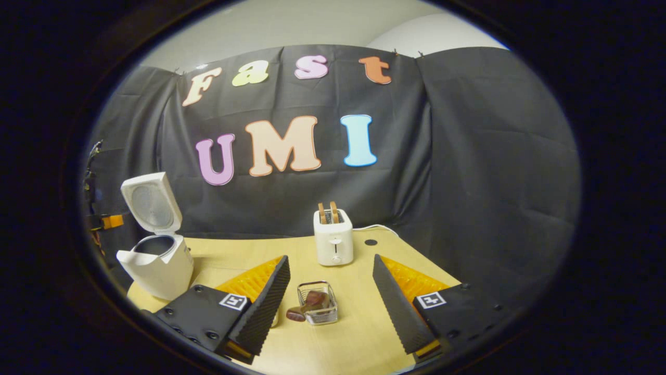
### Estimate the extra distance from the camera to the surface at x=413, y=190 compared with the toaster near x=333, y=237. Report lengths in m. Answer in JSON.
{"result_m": 0.349}

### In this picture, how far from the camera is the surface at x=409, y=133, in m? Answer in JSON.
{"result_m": 0.802}

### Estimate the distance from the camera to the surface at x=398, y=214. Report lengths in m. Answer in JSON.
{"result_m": 0.858}

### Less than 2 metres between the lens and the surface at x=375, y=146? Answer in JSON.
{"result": true}

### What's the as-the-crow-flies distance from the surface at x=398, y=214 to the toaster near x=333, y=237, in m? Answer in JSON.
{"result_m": 0.510}

